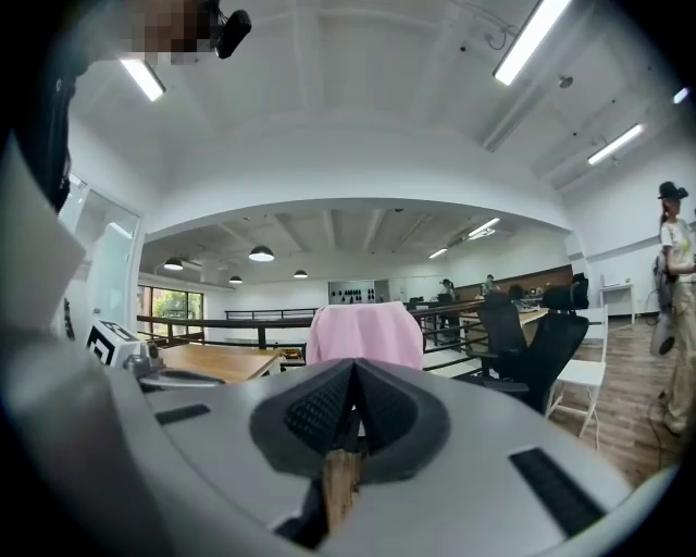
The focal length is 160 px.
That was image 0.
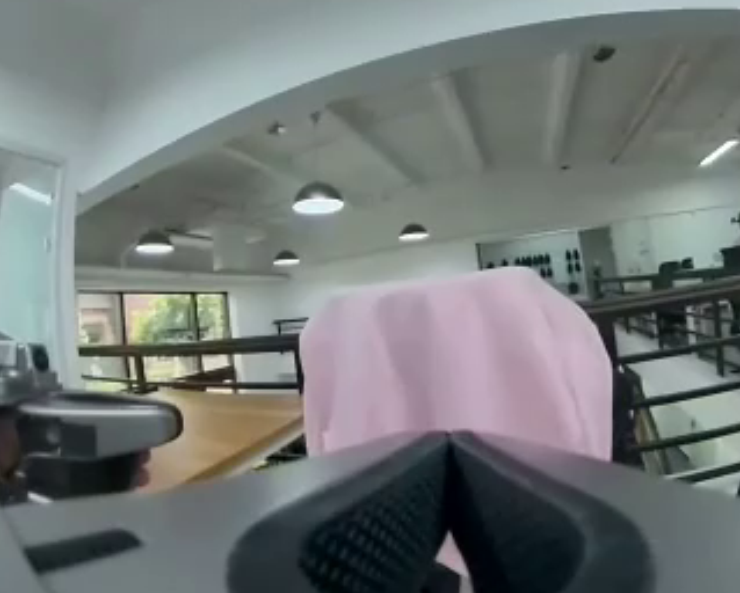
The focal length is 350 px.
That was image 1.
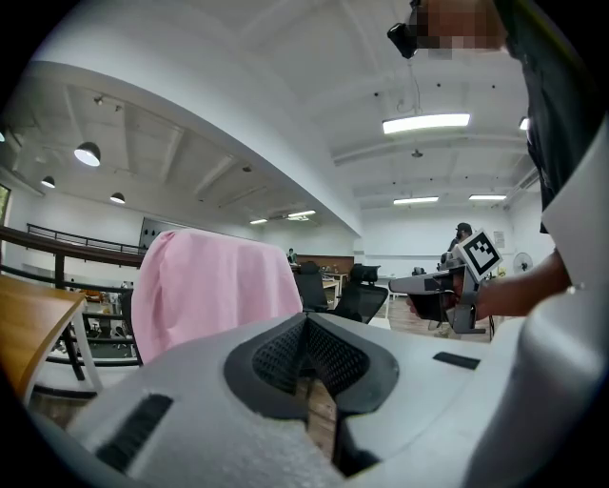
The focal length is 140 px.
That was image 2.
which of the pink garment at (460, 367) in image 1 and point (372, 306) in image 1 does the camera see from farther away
Point (372, 306) in image 1.
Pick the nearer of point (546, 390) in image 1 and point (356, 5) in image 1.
Point (546, 390) in image 1.
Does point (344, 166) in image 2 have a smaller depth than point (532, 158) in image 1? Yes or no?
Yes.
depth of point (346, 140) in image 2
8.9 feet.
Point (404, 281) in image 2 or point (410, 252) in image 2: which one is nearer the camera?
Point (404, 281) in image 2.
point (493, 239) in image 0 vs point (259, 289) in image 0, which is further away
Point (259, 289) in image 0.
